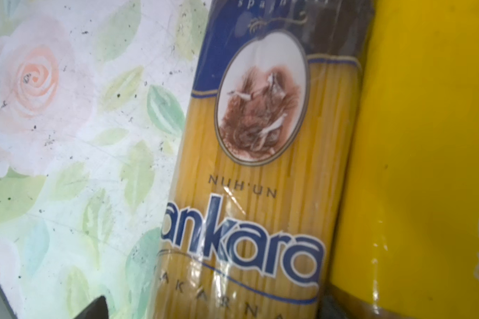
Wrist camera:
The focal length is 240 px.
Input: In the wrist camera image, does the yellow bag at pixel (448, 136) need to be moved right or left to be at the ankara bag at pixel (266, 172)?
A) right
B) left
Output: B
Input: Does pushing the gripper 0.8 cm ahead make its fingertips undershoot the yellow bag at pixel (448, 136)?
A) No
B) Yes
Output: B
